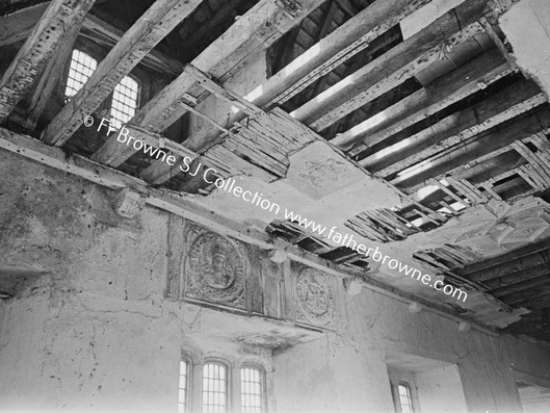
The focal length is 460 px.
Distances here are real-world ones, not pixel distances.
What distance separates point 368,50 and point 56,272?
257 centimetres

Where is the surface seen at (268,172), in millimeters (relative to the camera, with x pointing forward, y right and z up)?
(3201, -43, 238)

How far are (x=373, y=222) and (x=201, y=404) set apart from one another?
2.06m

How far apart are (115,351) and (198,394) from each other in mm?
1264

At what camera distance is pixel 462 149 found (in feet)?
10.4

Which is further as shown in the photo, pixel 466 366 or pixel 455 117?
pixel 466 366

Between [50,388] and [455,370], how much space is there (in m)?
4.69

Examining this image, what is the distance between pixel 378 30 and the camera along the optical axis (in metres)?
2.25

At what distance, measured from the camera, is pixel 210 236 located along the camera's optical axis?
11.8ft

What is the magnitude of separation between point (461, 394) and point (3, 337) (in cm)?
485

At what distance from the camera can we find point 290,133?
290cm

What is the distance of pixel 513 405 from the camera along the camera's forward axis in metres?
6.12

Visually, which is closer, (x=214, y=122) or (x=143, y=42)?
(x=143, y=42)

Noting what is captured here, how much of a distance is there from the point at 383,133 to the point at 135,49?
1559 millimetres

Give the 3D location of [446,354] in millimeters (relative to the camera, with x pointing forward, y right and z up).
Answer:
(5555, 2068, -1779)

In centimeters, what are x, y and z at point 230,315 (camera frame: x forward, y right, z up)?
(346, -33, -82)

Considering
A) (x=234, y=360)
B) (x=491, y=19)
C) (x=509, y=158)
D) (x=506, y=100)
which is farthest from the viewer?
(x=234, y=360)

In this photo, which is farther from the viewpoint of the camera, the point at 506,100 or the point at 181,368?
the point at 181,368

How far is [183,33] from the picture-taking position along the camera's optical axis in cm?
394

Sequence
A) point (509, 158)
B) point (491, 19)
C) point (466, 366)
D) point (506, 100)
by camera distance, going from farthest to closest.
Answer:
point (466, 366) > point (509, 158) > point (506, 100) > point (491, 19)

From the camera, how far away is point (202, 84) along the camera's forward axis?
98.5 inches

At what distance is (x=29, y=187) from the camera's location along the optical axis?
2.73 metres

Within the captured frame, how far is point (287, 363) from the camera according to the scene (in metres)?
4.33
